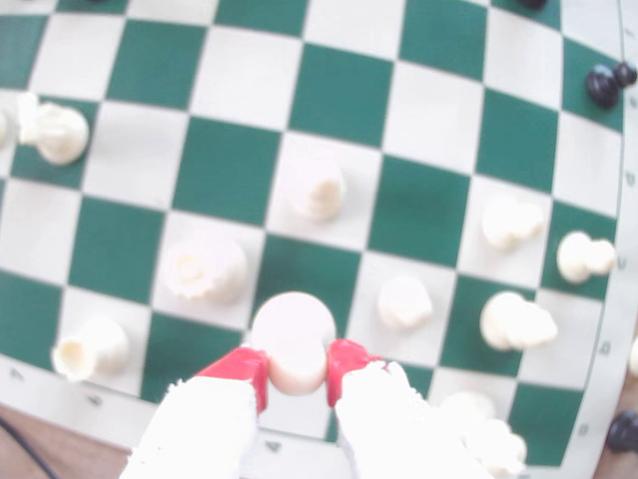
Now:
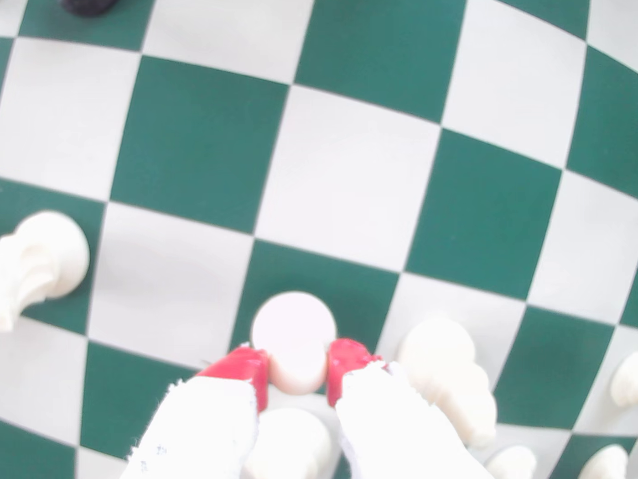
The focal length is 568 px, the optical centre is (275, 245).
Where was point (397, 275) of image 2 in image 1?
[282, 131]
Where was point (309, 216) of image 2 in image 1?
[223, 98]
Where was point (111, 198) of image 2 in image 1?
[104, 98]
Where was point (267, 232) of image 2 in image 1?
[198, 109]
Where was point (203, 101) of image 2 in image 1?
[161, 39]
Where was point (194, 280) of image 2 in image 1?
[152, 143]
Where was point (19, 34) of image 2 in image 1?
[54, 11]
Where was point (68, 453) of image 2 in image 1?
[57, 293]
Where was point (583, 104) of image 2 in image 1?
[410, 18]
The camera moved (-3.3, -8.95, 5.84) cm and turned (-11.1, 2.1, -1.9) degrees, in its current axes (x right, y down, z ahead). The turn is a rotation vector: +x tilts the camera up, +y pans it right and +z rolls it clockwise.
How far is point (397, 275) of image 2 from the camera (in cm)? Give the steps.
Match in image 1: (282, 131)
Lens distortion: small
Corrected for the turn = (282, 131) rotated by (11.1, -2.1, 1.9) degrees = (267, 10)
Parallax in y = 10 - 275 = -265 px
Pixels from centre = 10 - 245 = -235 px
Depth = (focal length * move down - pixels from centre * move ahead) / parallax = (568 * (-8.95) - (-235) * 5.84) / (-265) = (-5083.6 - (-1372.4)) / (-265) = -3711.2 / (-265) = 14.0 cm
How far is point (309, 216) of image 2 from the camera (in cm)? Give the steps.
Match in image 1: (223, 98)
Lens distortion: small
Corrected for the turn = (223, 98) rotated by (11.1, -2.1, 1.9) degrees = (204, -30)
Parallax in y = -30 - 216 = -246 px
Pixels from centre = -30 - 245 = -275 px
Depth = (focal length * move down - pixels from centre * move ahead) / parallax = (568 * (-8.95) - (-275) * 5.84) / (-246) = (-5083.6 - (-1606)) / (-246) = -3477.6 / (-246) = 14.1 cm
